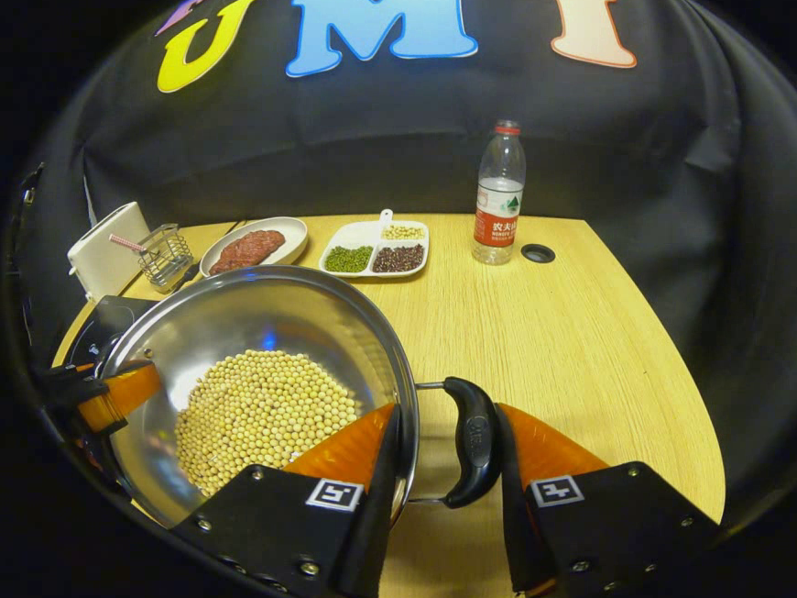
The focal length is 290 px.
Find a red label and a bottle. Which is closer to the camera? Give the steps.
Red label: pixel (493, 227), depth ≈ 38.3 cm
Bottle: pixel (505, 166), depth ≈ 33.3 cm
Compare the depths: 33.3 < 38.3
Closer: bottle
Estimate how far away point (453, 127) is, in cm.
44.1
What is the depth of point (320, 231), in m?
0.516
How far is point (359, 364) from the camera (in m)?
0.189
